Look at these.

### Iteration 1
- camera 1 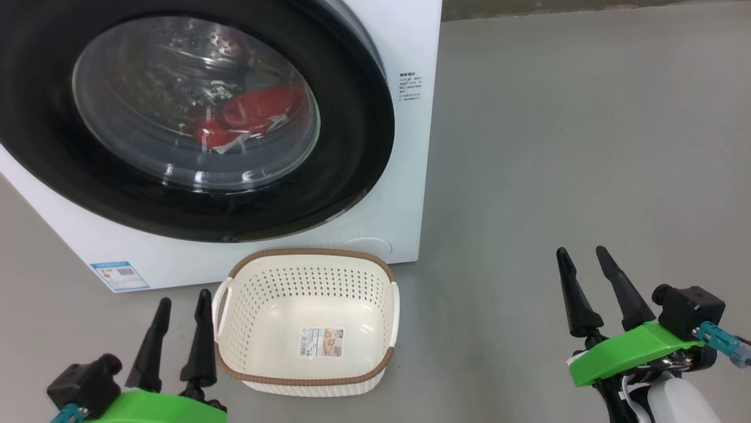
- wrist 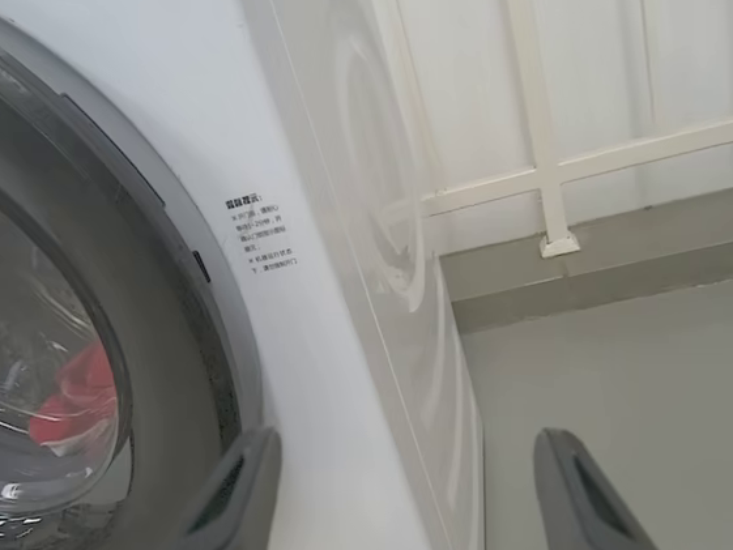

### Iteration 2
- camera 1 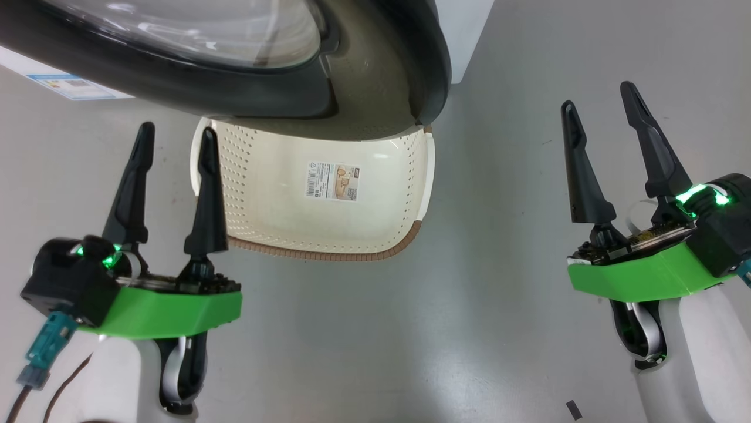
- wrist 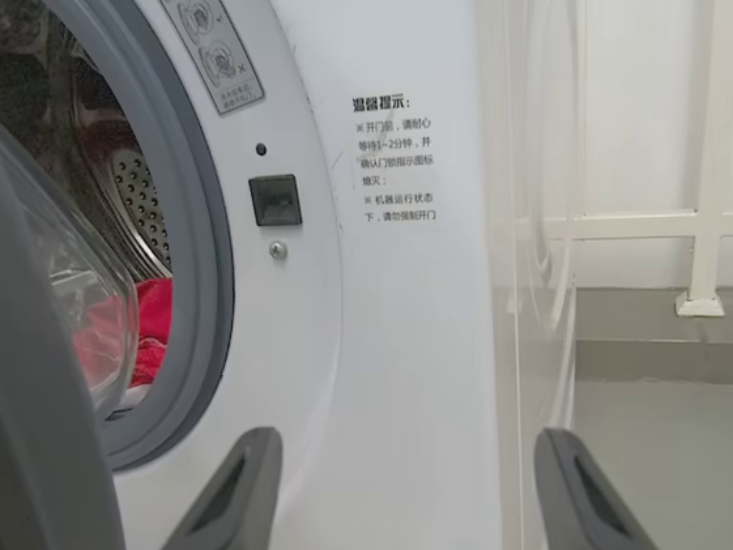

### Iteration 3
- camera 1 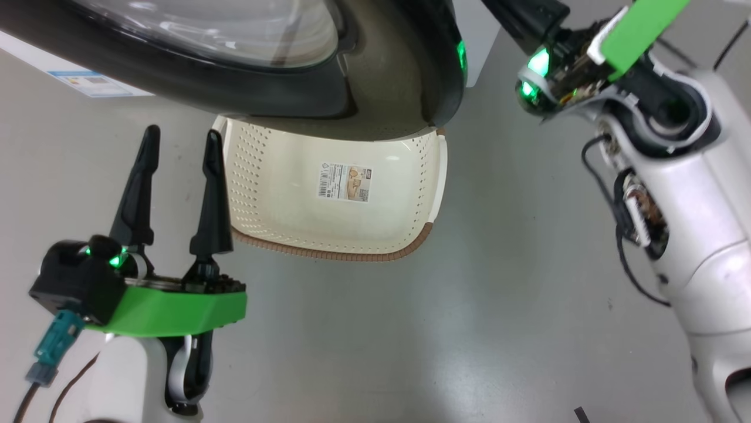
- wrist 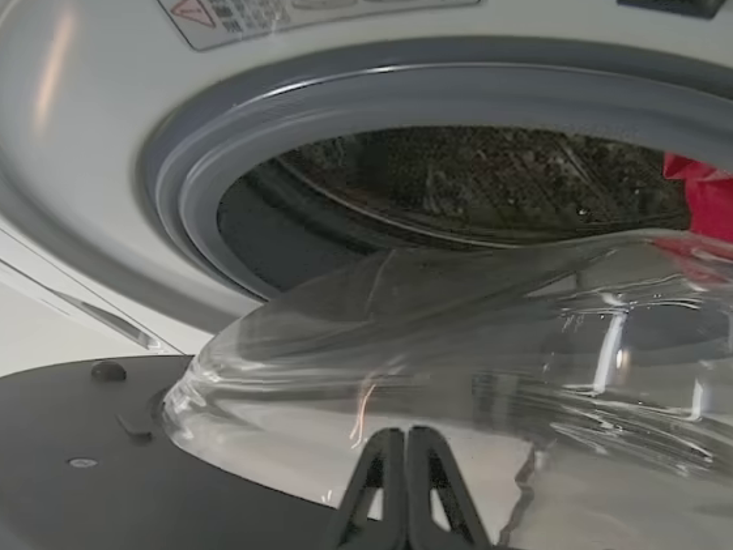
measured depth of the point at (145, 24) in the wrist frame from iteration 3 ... 17.3 cm
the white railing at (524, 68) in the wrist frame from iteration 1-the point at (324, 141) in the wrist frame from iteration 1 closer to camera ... the point at (324, 141) in the wrist frame from iteration 1
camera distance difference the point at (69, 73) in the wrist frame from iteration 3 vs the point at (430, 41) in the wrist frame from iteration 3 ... 4.1 cm
